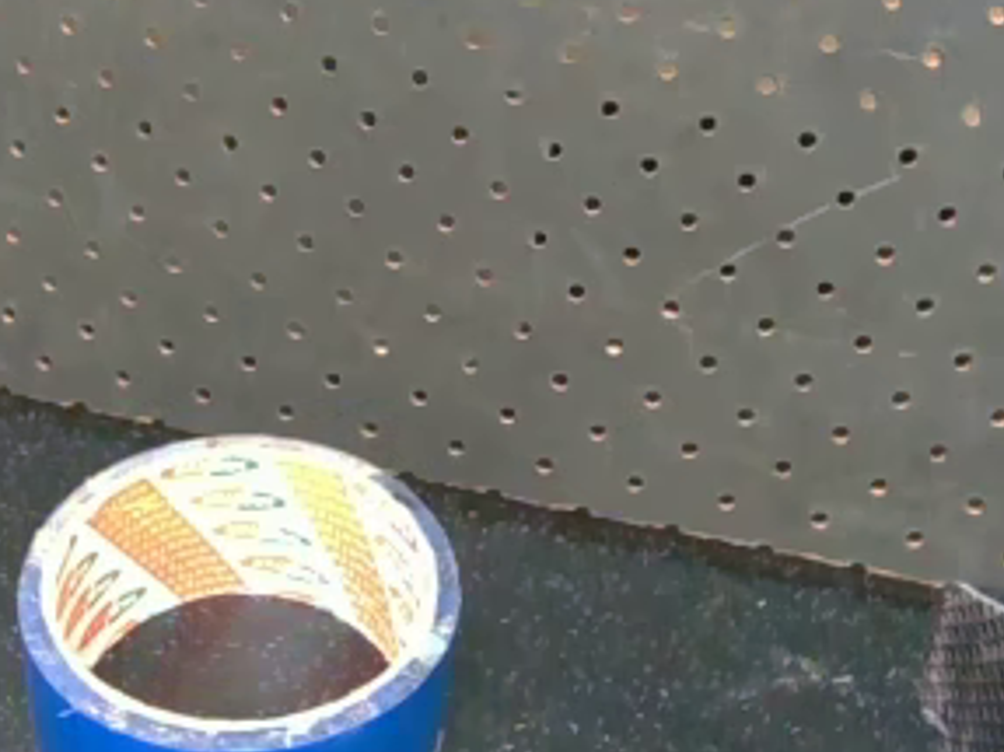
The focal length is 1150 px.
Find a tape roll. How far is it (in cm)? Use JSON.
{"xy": [225, 512], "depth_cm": 27.9}
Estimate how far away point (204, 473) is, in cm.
27.0
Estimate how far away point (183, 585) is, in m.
0.29
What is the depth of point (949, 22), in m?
0.29
